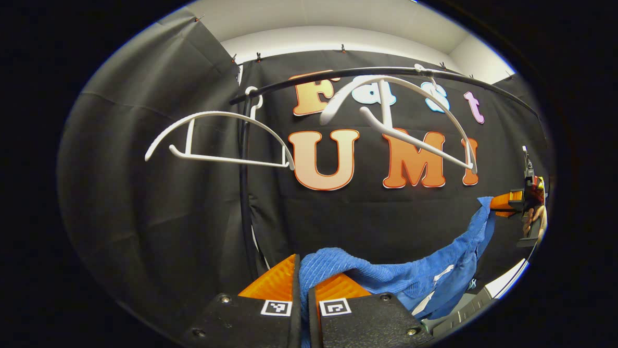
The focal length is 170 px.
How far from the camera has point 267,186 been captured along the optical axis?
0.88 meters

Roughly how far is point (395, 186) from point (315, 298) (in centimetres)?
77.7

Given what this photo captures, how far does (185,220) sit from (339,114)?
2.827 ft

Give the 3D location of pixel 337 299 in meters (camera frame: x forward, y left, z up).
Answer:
(0.068, -0.017, -0.081)

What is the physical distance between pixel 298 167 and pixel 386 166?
0.43 meters

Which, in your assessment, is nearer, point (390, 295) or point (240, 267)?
point (390, 295)

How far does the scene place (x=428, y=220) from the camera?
690 mm

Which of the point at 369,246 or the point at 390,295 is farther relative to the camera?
the point at 369,246

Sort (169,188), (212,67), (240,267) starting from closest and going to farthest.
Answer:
(169,188)
(212,67)
(240,267)

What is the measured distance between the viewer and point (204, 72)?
0.52 meters

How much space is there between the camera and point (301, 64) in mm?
859

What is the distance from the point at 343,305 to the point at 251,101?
39.7cm

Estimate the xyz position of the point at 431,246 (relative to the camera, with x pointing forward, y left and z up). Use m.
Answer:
(0.674, -0.708, -0.458)

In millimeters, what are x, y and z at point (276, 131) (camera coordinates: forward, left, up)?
(859, 172, 260)

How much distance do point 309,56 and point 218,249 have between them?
1.39 metres

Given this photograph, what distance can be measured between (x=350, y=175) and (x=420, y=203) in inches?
16.33

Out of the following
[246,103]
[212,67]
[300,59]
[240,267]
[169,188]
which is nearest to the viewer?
[246,103]

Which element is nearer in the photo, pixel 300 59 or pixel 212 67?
pixel 212 67

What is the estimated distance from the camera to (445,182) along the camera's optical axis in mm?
673

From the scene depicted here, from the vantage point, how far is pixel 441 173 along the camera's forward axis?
2.225 feet

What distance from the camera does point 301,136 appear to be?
32.32 inches

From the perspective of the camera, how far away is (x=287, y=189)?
0.85 meters

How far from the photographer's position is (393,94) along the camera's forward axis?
0.75 m
